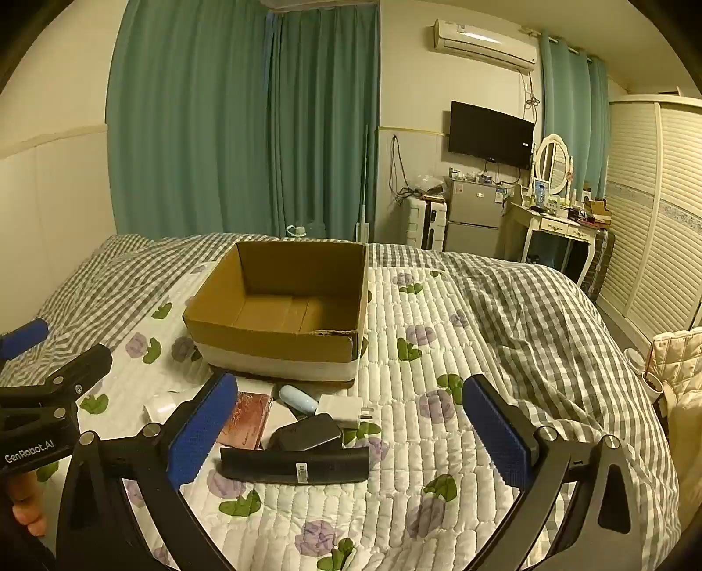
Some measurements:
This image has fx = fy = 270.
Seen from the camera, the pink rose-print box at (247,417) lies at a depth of 0.269m.
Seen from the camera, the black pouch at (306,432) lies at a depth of 0.260m.
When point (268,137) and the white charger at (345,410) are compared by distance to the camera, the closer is the white charger at (345,410).
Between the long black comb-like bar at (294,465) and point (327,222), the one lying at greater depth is point (327,222).
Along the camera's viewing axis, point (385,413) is 0.309m out.
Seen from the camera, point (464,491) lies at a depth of 0.184m.
